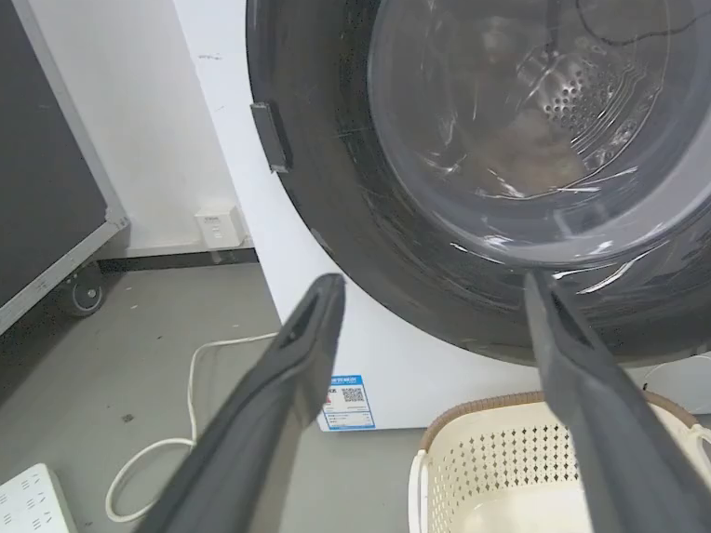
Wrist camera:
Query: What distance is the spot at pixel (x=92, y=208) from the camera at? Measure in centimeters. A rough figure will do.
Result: 114 cm.
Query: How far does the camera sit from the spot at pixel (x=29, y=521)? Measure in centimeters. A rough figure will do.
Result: 69 cm.
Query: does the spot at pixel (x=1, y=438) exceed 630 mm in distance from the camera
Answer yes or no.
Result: Yes.
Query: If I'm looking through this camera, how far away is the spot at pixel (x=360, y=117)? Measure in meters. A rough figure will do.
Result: 0.42 m.
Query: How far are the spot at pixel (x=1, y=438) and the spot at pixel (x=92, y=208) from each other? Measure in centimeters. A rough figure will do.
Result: 50 cm.
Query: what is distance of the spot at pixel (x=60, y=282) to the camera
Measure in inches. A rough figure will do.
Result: 44 in.
